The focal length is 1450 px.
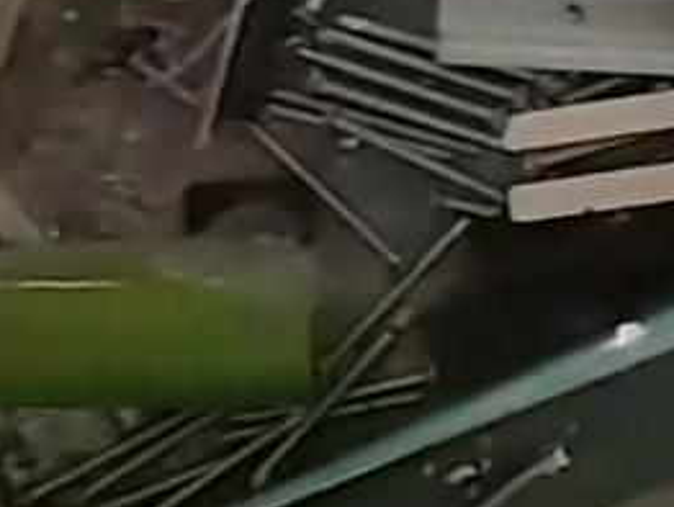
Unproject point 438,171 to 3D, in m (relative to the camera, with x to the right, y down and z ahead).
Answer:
(0.023, -0.019, 0.332)

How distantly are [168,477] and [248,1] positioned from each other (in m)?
0.11

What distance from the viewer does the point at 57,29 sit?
0.34m

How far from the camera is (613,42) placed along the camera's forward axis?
31.9cm

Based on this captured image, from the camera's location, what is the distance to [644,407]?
0.29m

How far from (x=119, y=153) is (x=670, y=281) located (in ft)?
0.43

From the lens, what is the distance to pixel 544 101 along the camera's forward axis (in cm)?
32.8

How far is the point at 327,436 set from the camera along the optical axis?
1.099 feet

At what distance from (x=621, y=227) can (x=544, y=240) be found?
0.062 feet

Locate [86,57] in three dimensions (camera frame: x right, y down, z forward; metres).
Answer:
(-0.057, -0.045, 0.335)

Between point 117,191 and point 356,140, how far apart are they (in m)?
0.06

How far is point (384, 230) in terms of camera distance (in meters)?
0.33

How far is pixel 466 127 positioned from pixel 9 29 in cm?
10.7

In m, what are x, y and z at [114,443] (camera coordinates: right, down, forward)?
(-0.051, 0.044, 0.340)

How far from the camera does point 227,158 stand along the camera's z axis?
33.2 cm

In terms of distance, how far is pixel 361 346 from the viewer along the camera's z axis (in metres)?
0.33

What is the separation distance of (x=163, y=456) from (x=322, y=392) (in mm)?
41

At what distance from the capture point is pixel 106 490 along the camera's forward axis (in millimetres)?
341
